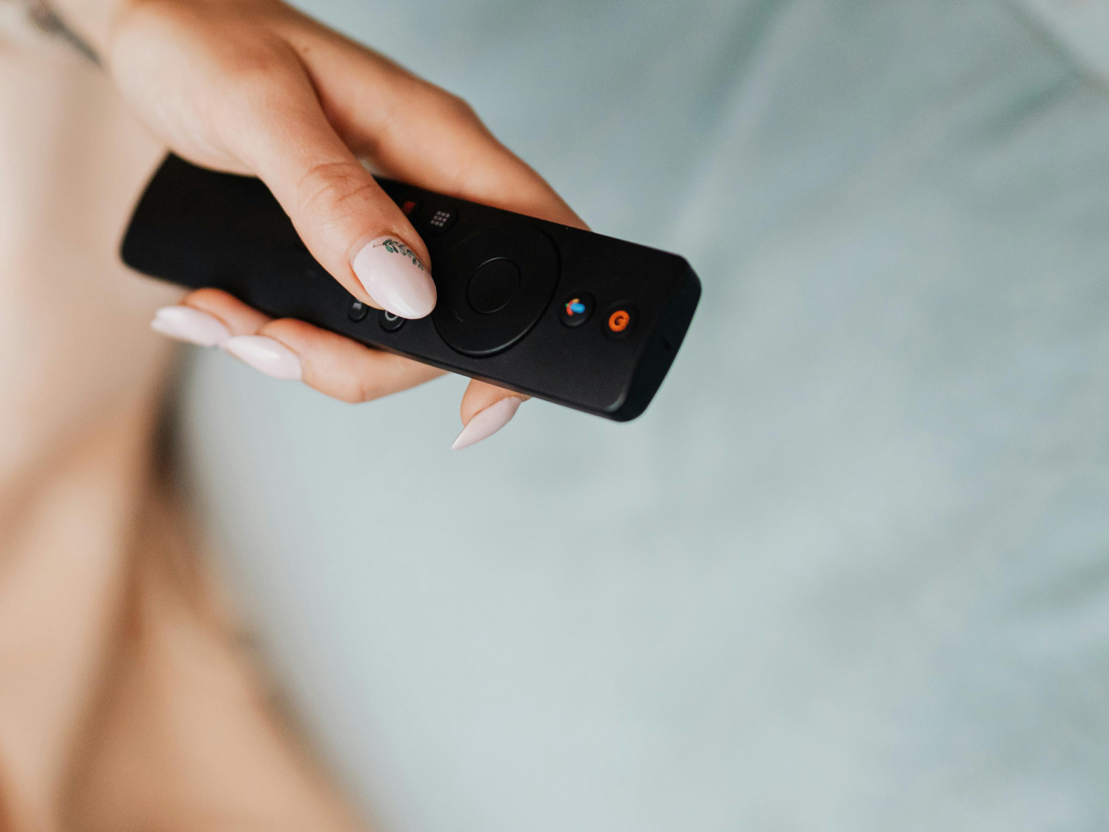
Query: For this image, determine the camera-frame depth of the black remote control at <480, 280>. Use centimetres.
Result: 31 cm.
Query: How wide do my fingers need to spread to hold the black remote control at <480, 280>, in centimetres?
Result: Somewhere near 3 cm.
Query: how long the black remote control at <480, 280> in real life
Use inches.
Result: Maybe 5 in.
